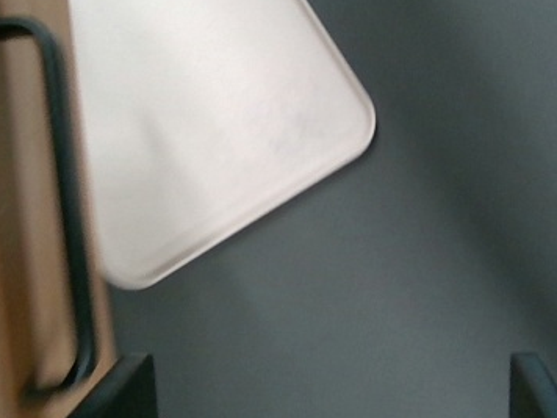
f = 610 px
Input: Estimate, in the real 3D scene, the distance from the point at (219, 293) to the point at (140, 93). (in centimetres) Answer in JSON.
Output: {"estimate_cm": 18.9}
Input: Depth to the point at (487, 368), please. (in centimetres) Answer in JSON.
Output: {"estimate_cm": 50.8}
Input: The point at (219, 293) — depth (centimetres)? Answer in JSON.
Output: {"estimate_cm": 54.0}
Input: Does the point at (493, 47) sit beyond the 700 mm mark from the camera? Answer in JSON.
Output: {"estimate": false}
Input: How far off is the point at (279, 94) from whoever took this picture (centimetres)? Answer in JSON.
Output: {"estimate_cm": 52.7}
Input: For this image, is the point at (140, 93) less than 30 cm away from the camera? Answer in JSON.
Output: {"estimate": false}
